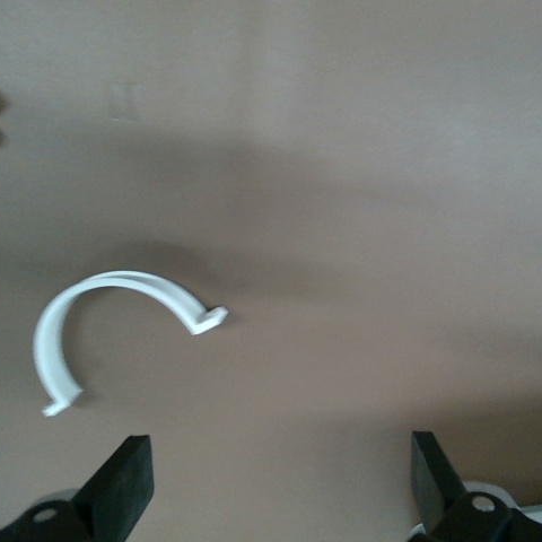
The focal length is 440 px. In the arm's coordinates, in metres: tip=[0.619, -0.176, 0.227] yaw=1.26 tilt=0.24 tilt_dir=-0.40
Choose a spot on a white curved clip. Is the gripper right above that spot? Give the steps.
White curved clip: pixel (51, 338)
Going straight down, the gripper lands at: (305, 261)
Offset right in the picture ≈ -0.235 m
Offset up in the picture ≈ -0.068 m
Picture right, in the arm's axes = (cos(yaw), sin(yaw)) = (cos(1.26), sin(1.26)) = (0.306, 0.952)
Picture up, in the arm's axes = (-sin(yaw), cos(yaw)) = (-0.952, 0.306)
Move = offset right * picture right + offset up * picture up = -0.235 * (0.306, 0.952) + (-0.068) * (-0.952, 0.306) = (-0.007, -0.245) m
New position = tip + move = (0.619, -0.176) + (-0.007, -0.245) = (0.612, -0.421) m
Distance to move = sqrt((-0.007)^2 + (-0.245)^2) = 0.245 m
Lined up (within 0.02 m)? 0.245 >= 0.02, so no
